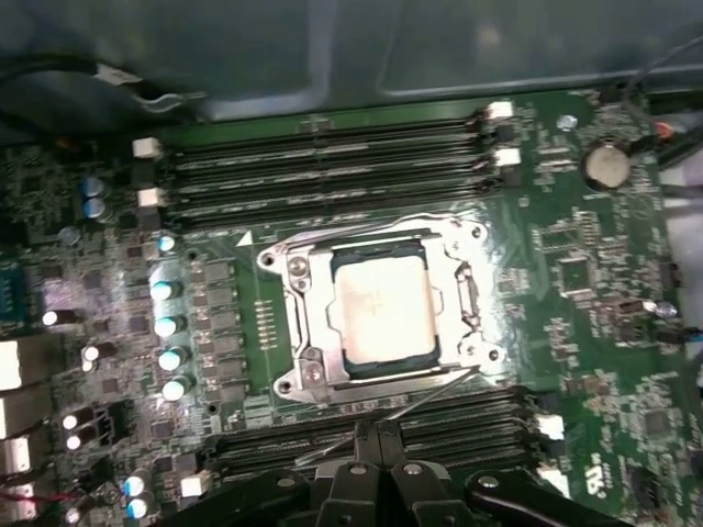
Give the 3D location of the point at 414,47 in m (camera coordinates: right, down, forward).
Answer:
(0.023, -0.081, 0.157)

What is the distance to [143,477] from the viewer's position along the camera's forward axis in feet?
0.590

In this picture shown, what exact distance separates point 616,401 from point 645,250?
7.4 cm

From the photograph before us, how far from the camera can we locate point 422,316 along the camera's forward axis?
190 millimetres

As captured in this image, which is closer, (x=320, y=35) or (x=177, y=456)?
(x=320, y=35)

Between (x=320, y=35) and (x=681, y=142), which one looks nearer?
(x=320, y=35)

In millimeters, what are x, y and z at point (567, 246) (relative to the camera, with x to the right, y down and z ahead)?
(103, -11, 205)

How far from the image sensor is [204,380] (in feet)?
0.618

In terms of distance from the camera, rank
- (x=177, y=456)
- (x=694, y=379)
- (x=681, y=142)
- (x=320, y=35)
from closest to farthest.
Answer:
1. (x=320, y=35)
2. (x=177, y=456)
3. (x=694, y=379)
4. (x=681, y=142)

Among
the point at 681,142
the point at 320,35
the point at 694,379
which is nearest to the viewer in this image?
the point at 320,35

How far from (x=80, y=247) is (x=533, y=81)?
0.216m

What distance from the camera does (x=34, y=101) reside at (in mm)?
151

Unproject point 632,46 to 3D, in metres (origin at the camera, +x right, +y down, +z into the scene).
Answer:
(0.116, -0.092, 0.178)

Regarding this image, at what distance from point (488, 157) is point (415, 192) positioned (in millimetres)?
35

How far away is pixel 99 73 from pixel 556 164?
0.634ft

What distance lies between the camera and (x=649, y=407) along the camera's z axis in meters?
0.206

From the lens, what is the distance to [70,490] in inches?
6.54

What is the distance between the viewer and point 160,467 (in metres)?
0.185

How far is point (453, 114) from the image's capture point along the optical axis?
200mm

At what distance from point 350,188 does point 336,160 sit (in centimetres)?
1.4

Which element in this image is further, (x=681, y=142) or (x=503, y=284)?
(x=681, y=142)

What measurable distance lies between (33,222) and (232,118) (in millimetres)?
96

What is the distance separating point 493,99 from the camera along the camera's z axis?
0.204 metres
